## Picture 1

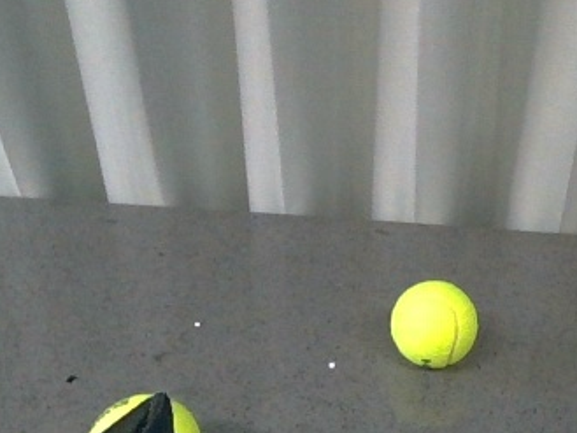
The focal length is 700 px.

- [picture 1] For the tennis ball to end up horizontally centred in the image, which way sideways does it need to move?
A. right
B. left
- B. left
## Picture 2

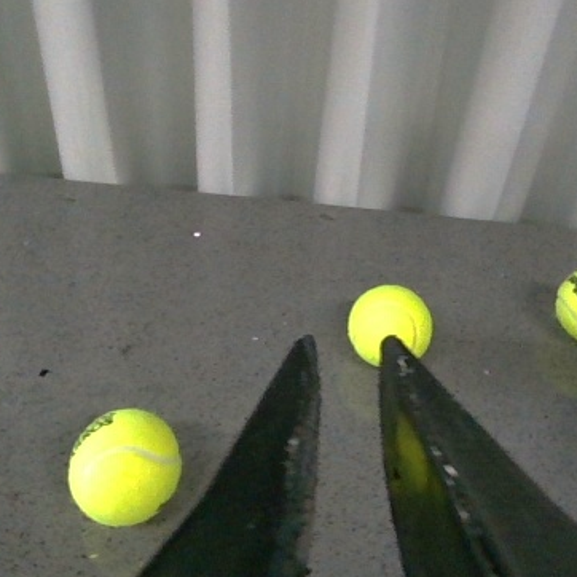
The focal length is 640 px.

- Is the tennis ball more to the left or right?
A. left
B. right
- A. left
